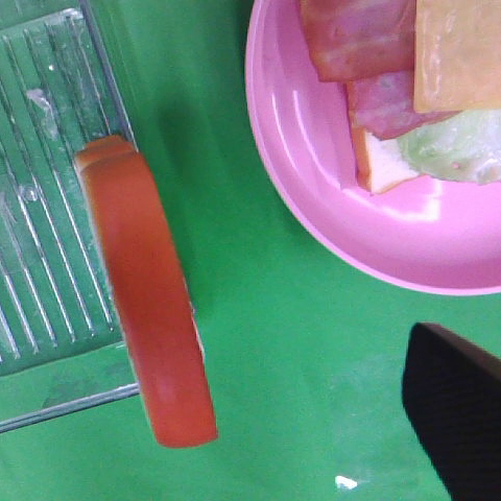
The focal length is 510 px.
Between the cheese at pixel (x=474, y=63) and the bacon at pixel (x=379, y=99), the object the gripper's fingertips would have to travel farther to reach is the cheese.
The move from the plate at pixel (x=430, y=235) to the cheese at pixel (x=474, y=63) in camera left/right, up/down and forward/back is 0.2 inches right, 3.0 inches up and 1.3 inches back.
